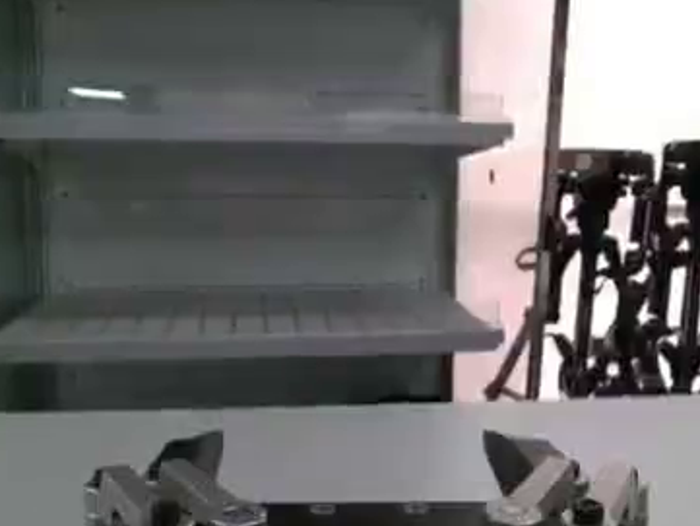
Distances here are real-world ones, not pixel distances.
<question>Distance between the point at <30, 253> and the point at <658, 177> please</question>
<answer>The point at <30, 253> and the point at <658, 177> sit about 4.4ft from each other.</answer>
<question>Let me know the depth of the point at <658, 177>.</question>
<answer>The point at <658, 177> lies at roughly 4.6ft from the camera.</answer>
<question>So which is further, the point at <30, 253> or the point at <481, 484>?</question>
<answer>Between the point at <30, 253> and the point at <481, 484>, the greater distance from the camera belongs to the point at <30, 253>.</answer>
